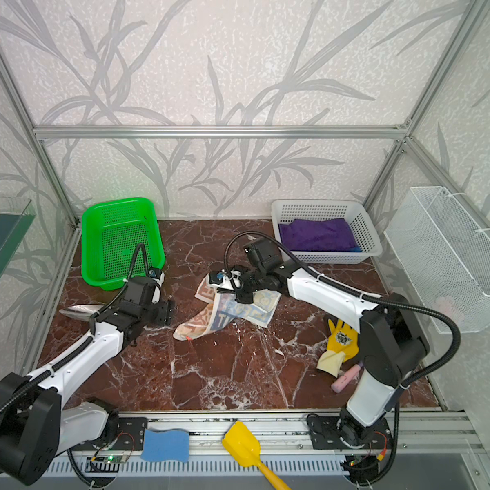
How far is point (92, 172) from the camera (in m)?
1.113
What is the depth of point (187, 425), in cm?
77.7
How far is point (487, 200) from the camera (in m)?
0.731
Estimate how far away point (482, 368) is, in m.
0.738
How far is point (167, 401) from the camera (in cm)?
80.6
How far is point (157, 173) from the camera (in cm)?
111.9
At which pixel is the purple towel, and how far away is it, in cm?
(332, 233), 115.2 cm
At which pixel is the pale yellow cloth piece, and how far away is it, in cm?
(330, 361), 84.6 cm
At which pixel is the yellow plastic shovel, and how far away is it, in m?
(241, 443), 0.729 m
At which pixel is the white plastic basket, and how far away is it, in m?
(353, 210), 1.171 m
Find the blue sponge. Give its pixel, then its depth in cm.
(159, 443), 71.3 cm
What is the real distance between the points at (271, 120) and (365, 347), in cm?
73.9
